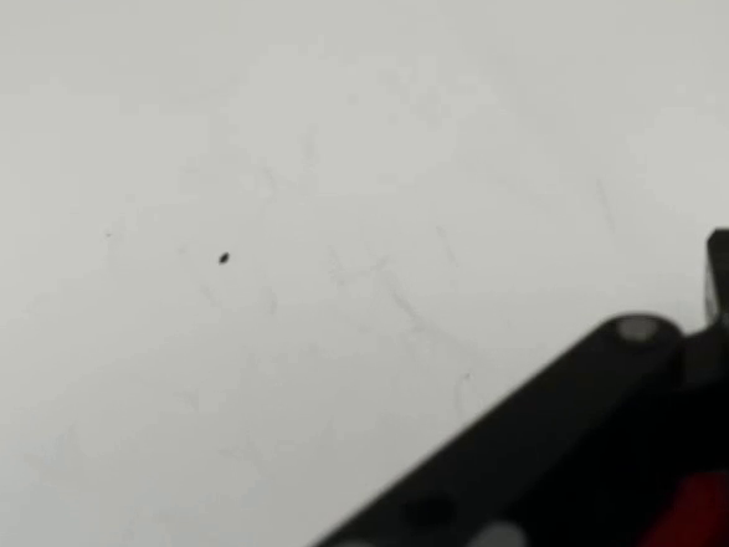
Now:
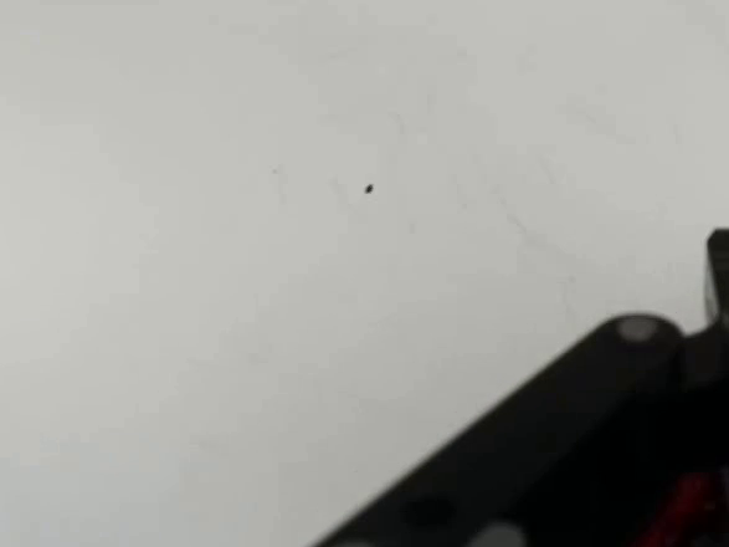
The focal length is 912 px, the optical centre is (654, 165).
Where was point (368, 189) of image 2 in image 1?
[223, 258]
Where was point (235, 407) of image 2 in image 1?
[24, 534]
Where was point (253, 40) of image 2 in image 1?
[103, 76]
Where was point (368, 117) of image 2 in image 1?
[232, 170]
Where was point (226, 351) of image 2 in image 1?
[22, 459]
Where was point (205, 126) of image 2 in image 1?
[31, 176]
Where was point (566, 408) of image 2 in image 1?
on the gripper
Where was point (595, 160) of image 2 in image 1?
[504, 229]
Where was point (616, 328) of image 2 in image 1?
on the gripper
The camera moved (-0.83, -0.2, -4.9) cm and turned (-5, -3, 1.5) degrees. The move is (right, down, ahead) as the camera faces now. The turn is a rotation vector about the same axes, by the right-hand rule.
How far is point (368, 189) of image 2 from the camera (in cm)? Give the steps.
Same point in image 1: (223, 258)
Lens distortion: small
Without the rotation = (223, 258) rotated by (5, 3, -1.5) degrees = (284, 187)
Shift in x = 284 - 368 = -84 px
Pixels from centre = 284 - 654 = -370 px
Depth = (focal length * move right - pixels from centre * move ahead) / shift = (912 * (-0.83) - (-370) * (-4.9)) / (-84) = (-756.96 - 1813) / (-84) = -2569.96 / (-84) = 30.6 cm
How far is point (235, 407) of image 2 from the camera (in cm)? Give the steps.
Same point in image 1: (24, 534)
Lens distortion: small
Without the rotation = (24, 534) rotated by (5, 3, -1.5) degrees = (118, 449)
Shift in x = 118 - 235 = -117 px
Pixels from centre = 118 - 654 = -536 px
Depth = (focal length * move right - pixels from centre * move ahead) / shift = (912 * (-0.83) - (-536) * (-4.9)) / (-117) = (-756.96 - 2626.4) / (-117) = -3383.36 / (-117) = 28.9 cm
